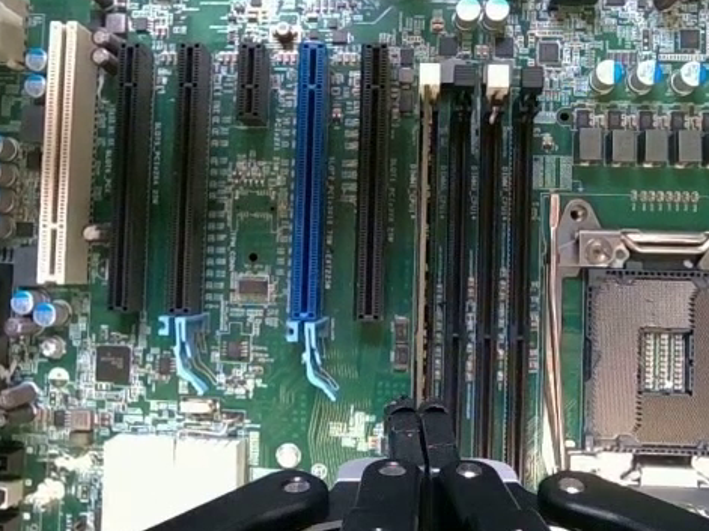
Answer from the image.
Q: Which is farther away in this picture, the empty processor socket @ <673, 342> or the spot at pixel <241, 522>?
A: That's the empty processor socket @ <673, 342>.
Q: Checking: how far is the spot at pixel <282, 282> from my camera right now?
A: Its depth is about 19.9 centimetres.
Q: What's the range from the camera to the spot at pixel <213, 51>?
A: 20.3 centimetres or so.
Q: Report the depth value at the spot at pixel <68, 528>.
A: The spot at pixel <68, 528> sits about 20.2 centimetres away.
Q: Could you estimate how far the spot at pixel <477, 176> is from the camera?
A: Roughly 19.2 centimetres.
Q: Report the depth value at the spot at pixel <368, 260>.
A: Maybe 19.2 centimetres.
